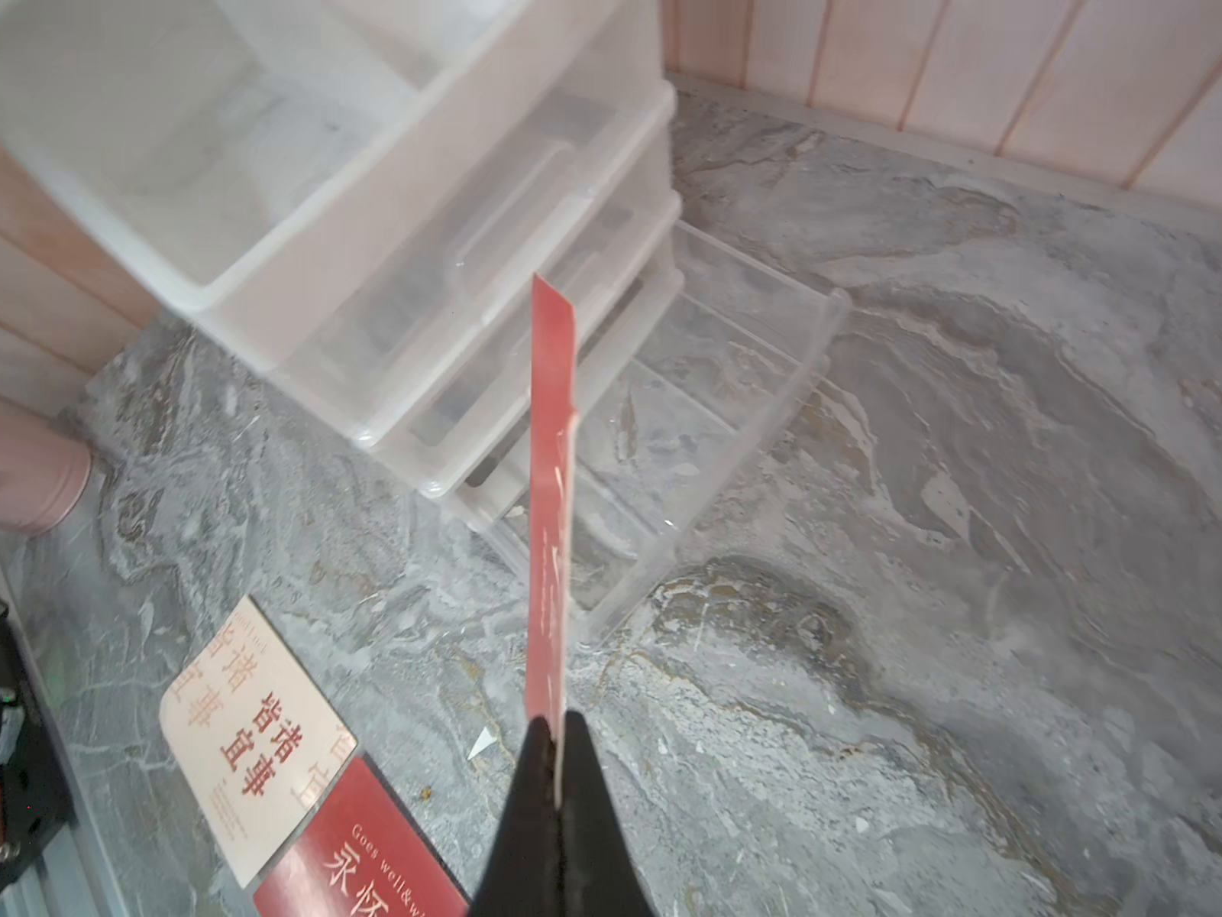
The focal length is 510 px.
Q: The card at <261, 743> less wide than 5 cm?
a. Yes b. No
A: b
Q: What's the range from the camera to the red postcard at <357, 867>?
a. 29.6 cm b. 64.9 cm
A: a
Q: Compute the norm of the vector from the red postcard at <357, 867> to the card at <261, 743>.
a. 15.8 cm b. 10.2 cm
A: b
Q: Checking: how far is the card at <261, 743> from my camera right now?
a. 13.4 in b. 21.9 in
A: a
